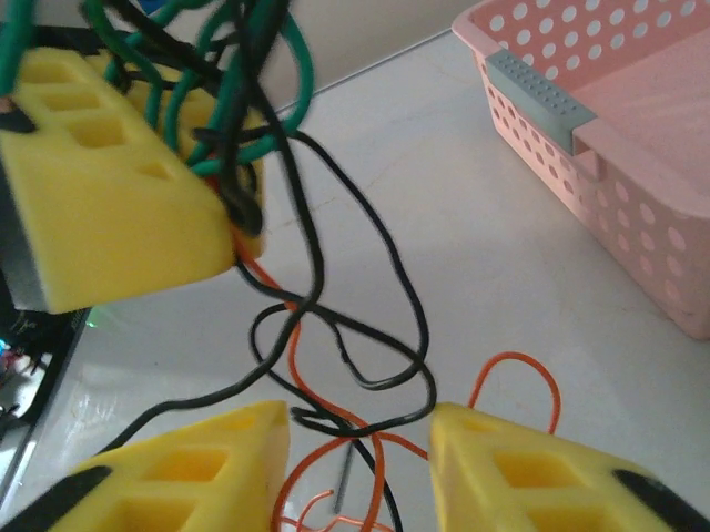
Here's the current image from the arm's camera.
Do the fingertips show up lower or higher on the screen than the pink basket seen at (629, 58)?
lower

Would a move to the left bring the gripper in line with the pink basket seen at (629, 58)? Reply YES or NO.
NO

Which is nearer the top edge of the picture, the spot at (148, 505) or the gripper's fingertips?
the gripper's fingertips

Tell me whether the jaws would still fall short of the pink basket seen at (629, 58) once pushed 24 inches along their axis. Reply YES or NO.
NO

